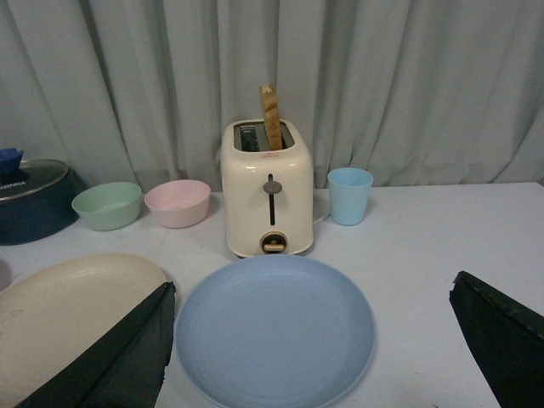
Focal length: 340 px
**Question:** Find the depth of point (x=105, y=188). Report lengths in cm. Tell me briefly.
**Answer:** Depth: 66.6 cm.

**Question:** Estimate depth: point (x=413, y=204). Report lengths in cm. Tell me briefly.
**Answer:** About 66.1 cm.

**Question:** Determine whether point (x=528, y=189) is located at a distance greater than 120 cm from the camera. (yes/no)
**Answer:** No.

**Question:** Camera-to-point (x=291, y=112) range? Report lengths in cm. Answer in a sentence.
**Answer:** It's about 60.1 cm away.

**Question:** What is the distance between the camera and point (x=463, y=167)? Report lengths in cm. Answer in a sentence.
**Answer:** It's about 69.8 cm away.

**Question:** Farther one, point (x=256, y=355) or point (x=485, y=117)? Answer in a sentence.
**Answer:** Point (x=485, y=117) is further.

